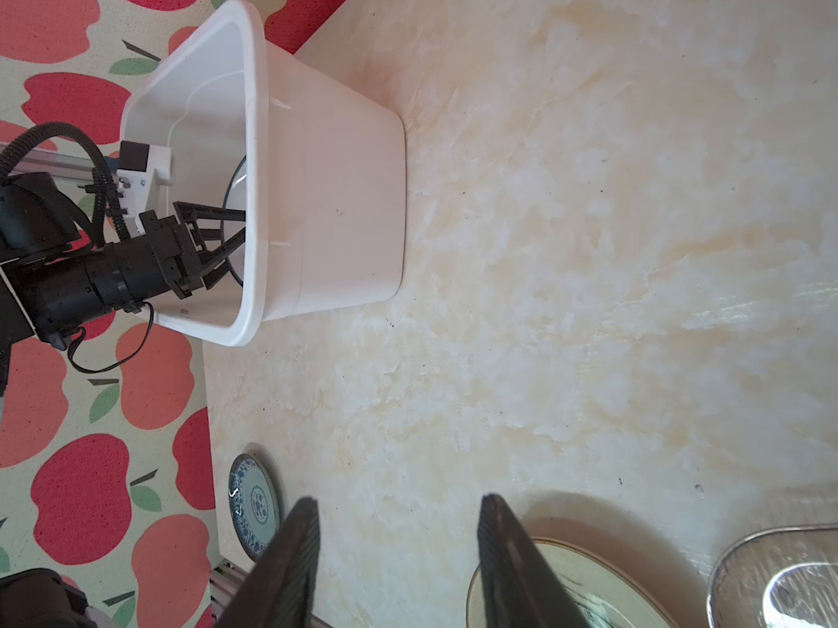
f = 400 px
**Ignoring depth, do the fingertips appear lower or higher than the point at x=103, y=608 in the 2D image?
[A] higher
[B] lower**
[A] higher

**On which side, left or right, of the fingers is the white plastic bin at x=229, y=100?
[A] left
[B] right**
[A] left

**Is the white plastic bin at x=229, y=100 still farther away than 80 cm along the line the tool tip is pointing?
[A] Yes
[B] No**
[B] No

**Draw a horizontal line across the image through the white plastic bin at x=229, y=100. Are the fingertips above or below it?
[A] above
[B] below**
[B] below

